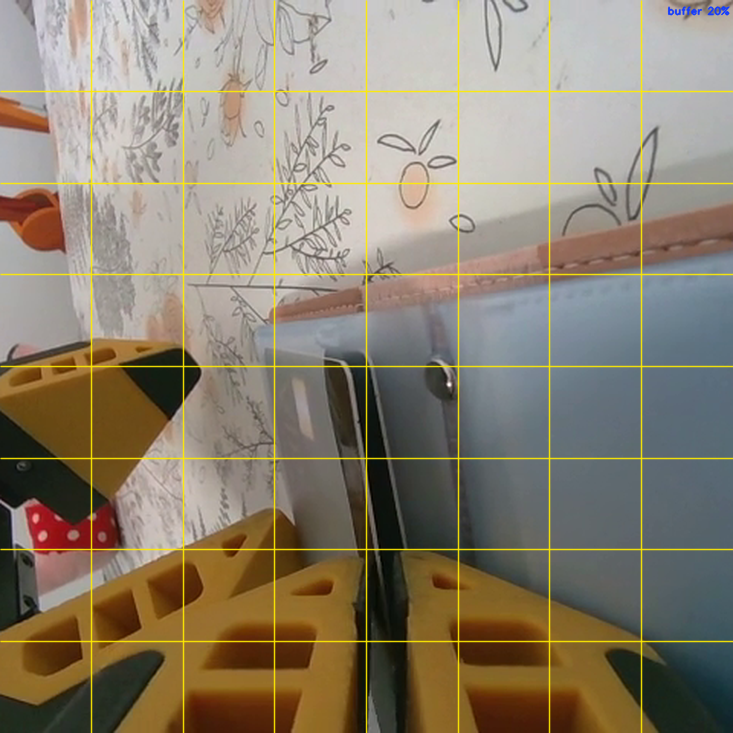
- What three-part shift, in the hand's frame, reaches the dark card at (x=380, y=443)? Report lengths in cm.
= 0.0 left, then 1.5 up, then 1.6 forward
